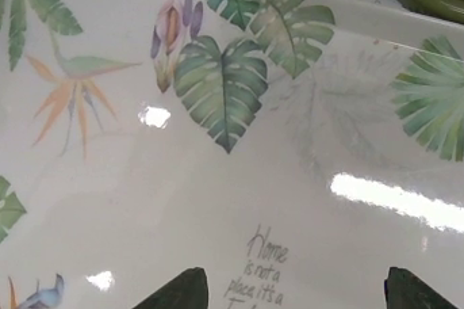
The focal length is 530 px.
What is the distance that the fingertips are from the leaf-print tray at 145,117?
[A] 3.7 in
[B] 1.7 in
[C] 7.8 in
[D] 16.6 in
[C]
